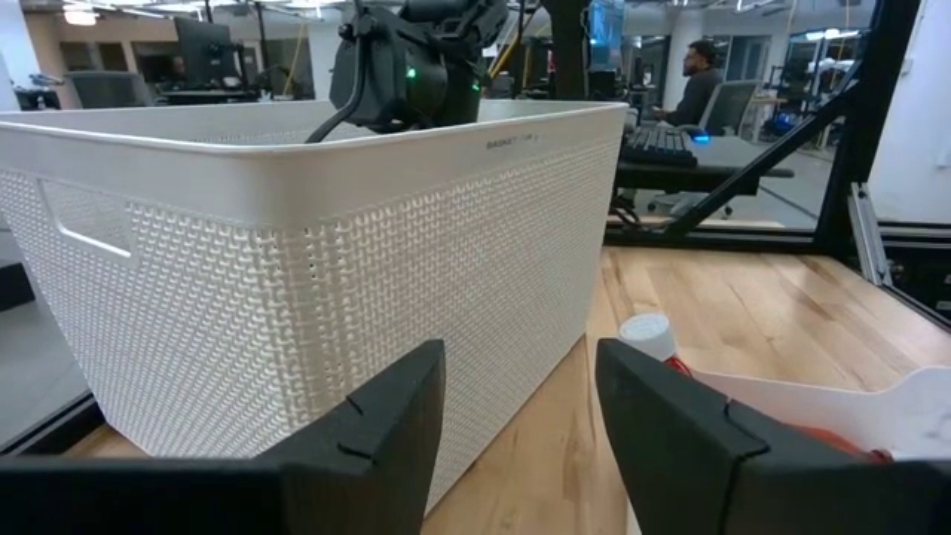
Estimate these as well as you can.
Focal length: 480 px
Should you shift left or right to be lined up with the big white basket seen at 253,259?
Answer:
Left.
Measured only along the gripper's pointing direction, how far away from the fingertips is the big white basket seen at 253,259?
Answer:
About 5.6 cm.
